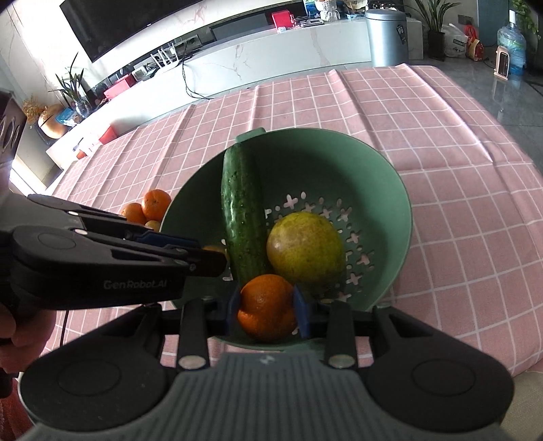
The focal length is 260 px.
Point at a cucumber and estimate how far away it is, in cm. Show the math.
Pixel: (242, 203)
Edges: (223, 217), (264, 213)
Size in pixels = √((264 - 223)² + (217 - 213)²) = 41 px
True size ≈ 3.4 cm
Depth = focal length × true size / size in pixels = 260 × 3.4 / 41 = 21.6 cm
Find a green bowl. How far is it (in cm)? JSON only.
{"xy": [329, 173], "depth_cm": 24.1}
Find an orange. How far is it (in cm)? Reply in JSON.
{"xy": [155, 203], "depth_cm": 30.6}
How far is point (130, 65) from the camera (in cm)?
152.7
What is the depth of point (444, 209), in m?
0.220
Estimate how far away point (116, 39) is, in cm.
122.5
